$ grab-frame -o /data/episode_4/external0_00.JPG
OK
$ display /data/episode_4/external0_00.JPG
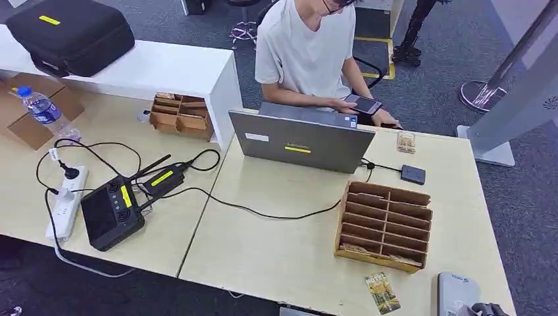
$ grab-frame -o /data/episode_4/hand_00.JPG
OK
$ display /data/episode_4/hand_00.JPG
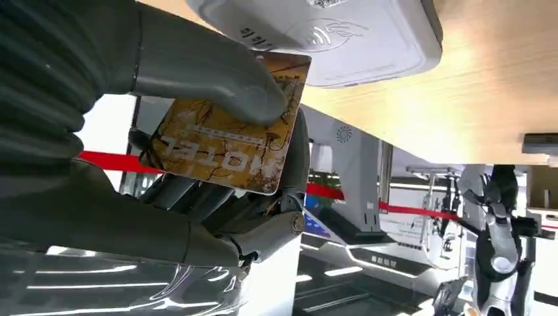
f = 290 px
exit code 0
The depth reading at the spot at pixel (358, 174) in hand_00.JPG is 138 cm.
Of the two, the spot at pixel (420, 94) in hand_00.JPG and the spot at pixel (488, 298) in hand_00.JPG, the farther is the spot at pixel (488, 298) in hand_00.JPG.
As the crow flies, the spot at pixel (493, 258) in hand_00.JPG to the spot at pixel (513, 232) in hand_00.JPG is 21 cm.
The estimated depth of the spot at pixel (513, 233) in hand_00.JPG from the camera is 158 cm.
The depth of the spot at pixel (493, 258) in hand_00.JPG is 151 cm.
